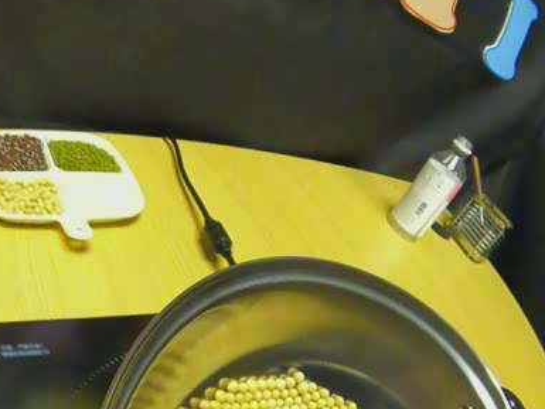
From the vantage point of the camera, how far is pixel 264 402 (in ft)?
0.724

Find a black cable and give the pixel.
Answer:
[211, 227]

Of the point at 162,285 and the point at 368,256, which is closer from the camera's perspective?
the point at 162,285

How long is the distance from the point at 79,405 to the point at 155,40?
1.382 ft

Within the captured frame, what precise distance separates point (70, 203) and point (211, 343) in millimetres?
221

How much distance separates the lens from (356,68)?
0.629 m

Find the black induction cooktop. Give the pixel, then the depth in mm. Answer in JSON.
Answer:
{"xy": [12, 379], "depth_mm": 171}

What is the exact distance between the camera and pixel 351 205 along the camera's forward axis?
657mm

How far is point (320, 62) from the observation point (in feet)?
1.949

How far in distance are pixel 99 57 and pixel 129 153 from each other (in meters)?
0.127

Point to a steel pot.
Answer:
(435, 365)

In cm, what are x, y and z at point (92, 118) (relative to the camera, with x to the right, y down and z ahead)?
(-19.3, -11.7, 48.7)

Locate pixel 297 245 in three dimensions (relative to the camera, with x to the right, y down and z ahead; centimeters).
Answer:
(2.7, 4.8, 49.4)

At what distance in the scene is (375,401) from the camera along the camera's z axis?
0.256 m

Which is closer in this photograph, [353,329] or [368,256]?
[353,329]

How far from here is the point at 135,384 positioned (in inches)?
5.26

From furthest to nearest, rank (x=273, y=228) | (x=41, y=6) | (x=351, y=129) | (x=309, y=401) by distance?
(x=351, y=129) → (x=273, y=228) → (x=41, y=6) → (x=309, y=401)

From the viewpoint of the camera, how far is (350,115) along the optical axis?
0.692 meters

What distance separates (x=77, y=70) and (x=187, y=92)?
135mm

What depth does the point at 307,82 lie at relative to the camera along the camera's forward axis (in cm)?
60.9
